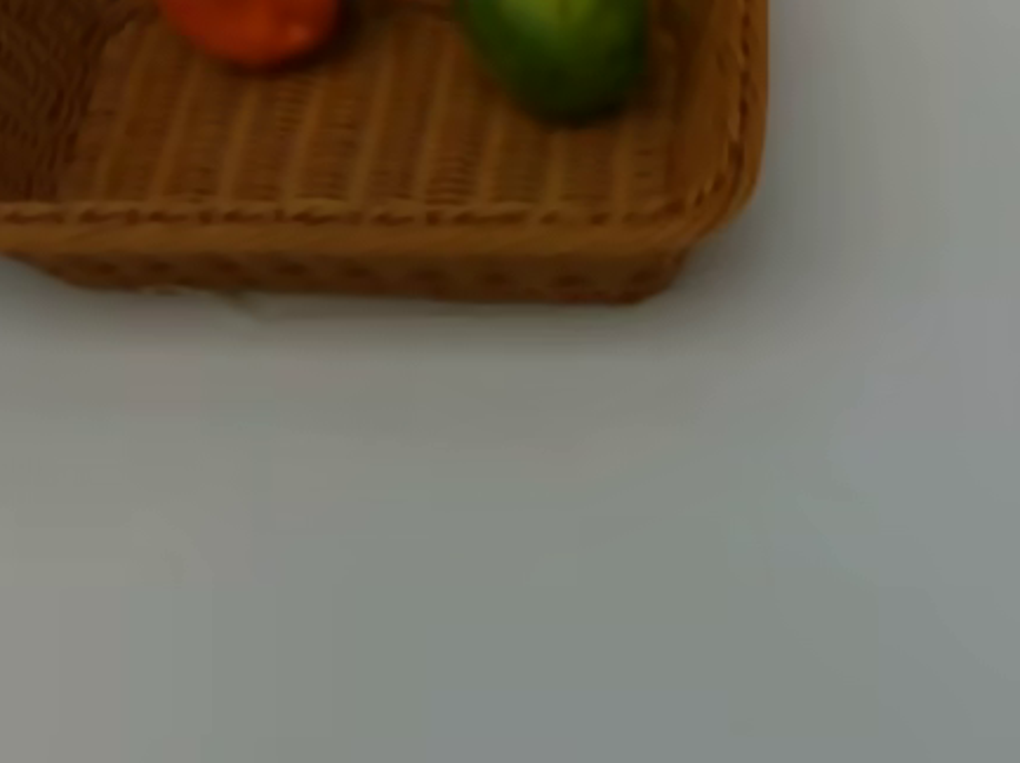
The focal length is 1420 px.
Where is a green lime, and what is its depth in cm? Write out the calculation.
Position in the image: (564, 43)
Endpoints: (477, 51), (646, 51)
Size in pixels = 646 - 477 = 169 px
True size ≈ 6.1 cm
Depth = focal length * true size / size in pixels = 1420 * 6.1 / 169 = 51.3 cm
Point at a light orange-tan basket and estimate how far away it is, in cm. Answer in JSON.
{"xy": [62, 137], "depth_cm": 54.9}
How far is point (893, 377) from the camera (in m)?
0.479
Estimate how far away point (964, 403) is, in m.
0.471
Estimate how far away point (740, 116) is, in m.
0.458
